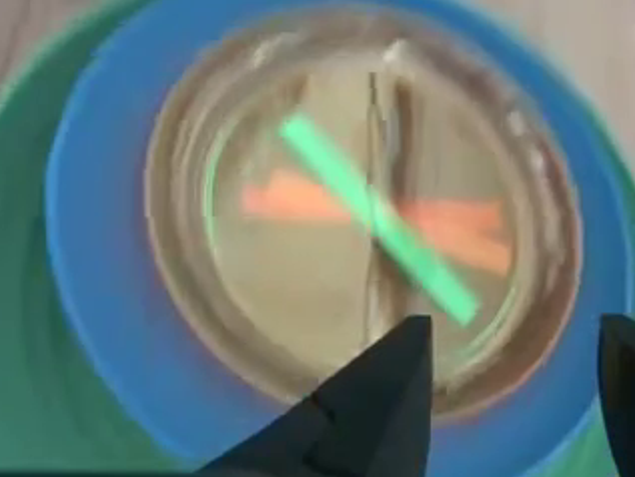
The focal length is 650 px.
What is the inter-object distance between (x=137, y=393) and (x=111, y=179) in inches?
2.58

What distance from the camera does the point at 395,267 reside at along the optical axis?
0.785ft

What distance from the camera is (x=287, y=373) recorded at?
0.669 feet

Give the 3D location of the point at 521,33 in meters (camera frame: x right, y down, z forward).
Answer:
(0.102, -0.103, 0.310)

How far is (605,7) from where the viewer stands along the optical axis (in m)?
0.333

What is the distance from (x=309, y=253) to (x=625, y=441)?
15.7cm

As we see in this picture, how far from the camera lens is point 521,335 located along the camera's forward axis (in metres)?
0.224

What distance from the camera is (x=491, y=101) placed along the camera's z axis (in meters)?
0.260

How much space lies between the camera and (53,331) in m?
0.195

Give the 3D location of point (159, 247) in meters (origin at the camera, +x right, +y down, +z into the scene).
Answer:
(-0.046, 0.003, 0.209)

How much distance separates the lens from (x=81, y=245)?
19.1cm

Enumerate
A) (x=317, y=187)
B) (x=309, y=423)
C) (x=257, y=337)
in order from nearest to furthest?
(x=309, y=423) < (x=257, y=337) < (x=317, y=187)

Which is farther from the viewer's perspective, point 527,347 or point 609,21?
point 609,21

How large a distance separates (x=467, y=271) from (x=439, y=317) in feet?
0.075

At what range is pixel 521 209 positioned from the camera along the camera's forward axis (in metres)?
0.249

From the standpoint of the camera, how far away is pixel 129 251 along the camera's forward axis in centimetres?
20.2

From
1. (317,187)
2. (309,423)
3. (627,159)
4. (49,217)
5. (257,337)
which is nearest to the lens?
(309,423)

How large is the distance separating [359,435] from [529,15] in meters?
0.302

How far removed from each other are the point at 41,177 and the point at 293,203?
3.10 inches

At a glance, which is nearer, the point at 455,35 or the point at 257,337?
the point at 257,337

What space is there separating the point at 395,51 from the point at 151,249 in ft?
0.416

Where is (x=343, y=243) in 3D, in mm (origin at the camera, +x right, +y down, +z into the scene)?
(10, 2, 239)

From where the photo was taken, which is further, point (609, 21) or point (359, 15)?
point (609, 21)
